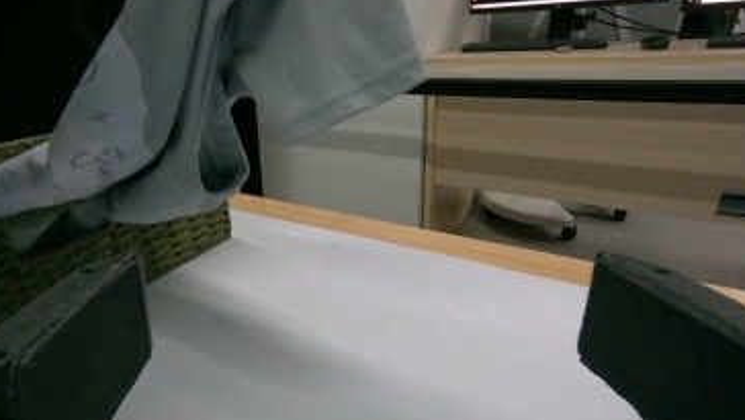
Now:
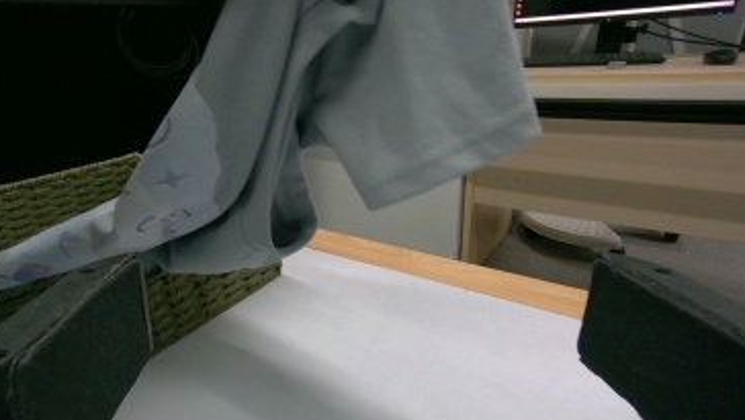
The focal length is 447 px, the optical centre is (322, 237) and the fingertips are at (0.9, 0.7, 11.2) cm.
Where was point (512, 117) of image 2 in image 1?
[400, 63]
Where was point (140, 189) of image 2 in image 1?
[71, 125]
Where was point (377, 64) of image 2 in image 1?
[286, 17]
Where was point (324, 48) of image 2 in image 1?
out of view
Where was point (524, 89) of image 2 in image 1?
[412, 38]
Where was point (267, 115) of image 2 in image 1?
[187, 60]
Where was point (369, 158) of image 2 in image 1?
[281, 102]
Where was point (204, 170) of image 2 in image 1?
[131, 110]
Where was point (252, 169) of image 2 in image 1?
[178, 112]
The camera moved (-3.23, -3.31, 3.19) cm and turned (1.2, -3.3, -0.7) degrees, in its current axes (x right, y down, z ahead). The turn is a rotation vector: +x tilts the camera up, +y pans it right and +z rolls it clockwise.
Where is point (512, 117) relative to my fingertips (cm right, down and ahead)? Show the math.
Same point in image 1: (400, 63)
Lens distortion: small
Corrected for the turn = (400, 63) rotated by (-1.2, 3.3, 0.7) degrees = (428, 73)
Shift in x = 428 − 512 = -84 px
Pixels from centre = 428 − 322 = 106 px
Depth = (focal length × move right − pixels from centre × move ahead) / shift = (447 × (-3.23) − 106 × 3.19) / (-84) = (-1443.81 − 338.14) / (-84) = -1781.95 / (-84) = 21.2 cm
Right of the camera = (x − centre x) × depth / focal length = (512 − 322) × 21.2 / 447 = 9.0 cm
Down from the camera = (y − centre y) × depth / focal length = (117 − 237) × 21.2 / 447 = -5.7 cm
Offset = (right, down, depth) − fingertips = (9.0, -5.7, 21.2) − (0.9, 0.7, 11.2) = (8.1, -6.4, 10.0) cm
Between the fingers? no
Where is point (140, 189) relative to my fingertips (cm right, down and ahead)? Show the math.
Same point in image 1: (71, 125)
Lens distortion: small
Corrected for the turn = (71, 125) rotated by (-1.2, 3.3, 0.7) degrees = (106, 135)
Shift in y = 135 − 189 = -54 px
Pixels from centre = 135 − 237 = -102 px
Depth = (focal length × move down − pixels from centre × move ahead) / shift = (447 × (-3.31) − (-102) × 3.19) / (-54) = (-1479.57 − (-325.38)) / (-54) = -1154.19 / (-54) = 21.4 cm
Right of the camera = (x − centre x) × depth / focal length = (140 − 322) × 21.4 / 447 = -8.7 cm
Down from the camera = (y − centre y) × depth / focal length = (189 − 237) × 21.4 / 447 = -2.3 cm
Offset = (right, down, depth) − fingertips = (-8.7, -2.3, 21.4) − (0.9, 0.7, 11.2) = (-9.6, -3.0, 10.2) cm
Between the fingers? no
